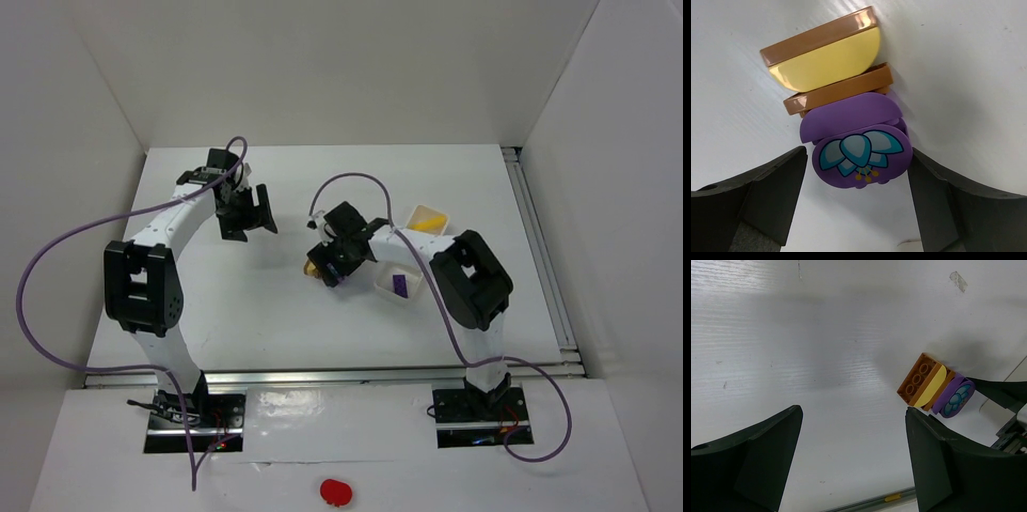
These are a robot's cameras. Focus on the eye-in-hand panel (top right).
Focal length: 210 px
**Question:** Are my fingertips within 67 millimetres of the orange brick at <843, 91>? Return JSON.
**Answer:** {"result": true}

